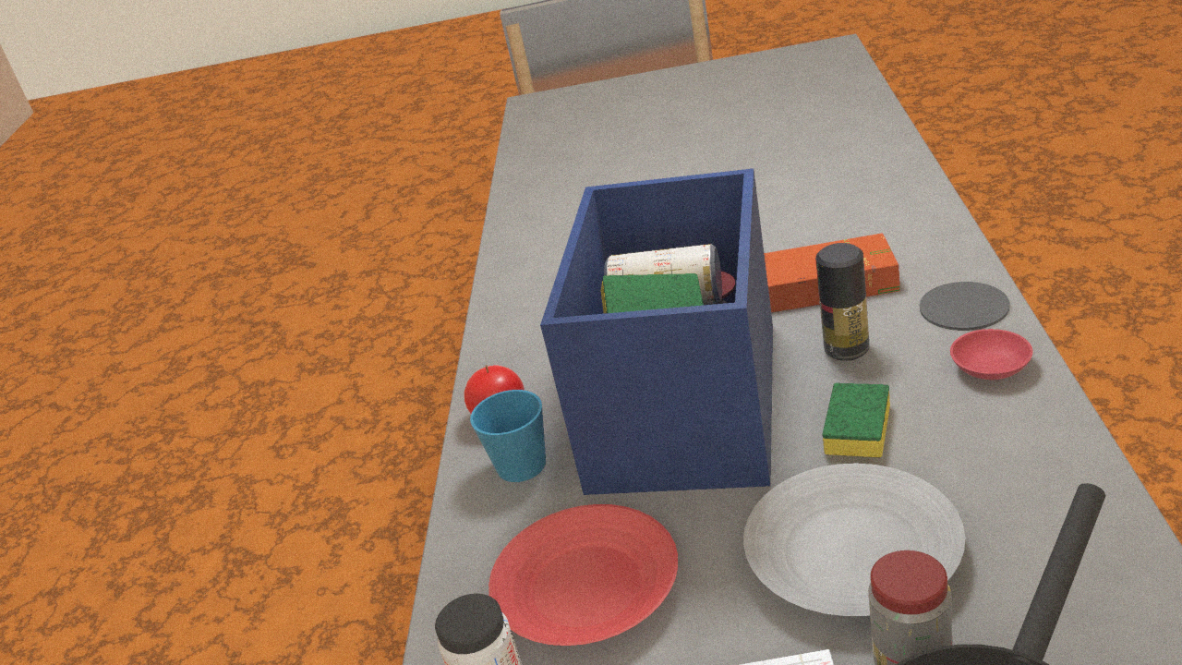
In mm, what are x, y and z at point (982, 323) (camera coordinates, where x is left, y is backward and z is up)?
(-462, -1312, 10)

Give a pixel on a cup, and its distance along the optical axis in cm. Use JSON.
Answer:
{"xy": [515, 446], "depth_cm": 119.8}

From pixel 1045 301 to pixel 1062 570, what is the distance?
1.832 m

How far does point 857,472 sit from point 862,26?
350.2 centimetres

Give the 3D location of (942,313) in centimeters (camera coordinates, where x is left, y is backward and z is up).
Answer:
(-42.5, -134.4, 2.3)

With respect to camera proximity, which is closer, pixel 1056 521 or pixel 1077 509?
pixel 1077 509

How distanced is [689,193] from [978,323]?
376mm

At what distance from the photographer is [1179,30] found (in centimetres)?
365.9

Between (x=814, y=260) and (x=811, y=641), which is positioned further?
(x=814, y=260)

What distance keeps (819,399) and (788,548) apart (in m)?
0.242

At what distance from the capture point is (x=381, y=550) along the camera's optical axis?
224.9 centimetres

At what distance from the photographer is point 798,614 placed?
1002 mm

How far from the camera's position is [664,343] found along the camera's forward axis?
1.070 meters

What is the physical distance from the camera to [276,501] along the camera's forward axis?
8.037ft

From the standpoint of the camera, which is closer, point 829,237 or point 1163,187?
point 829,237

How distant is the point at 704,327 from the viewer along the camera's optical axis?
105.4cm

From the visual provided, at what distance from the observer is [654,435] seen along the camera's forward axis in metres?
1.136

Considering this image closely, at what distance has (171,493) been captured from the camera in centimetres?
255.1

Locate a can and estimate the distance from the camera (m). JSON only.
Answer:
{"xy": [843, 301], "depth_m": 1.259}
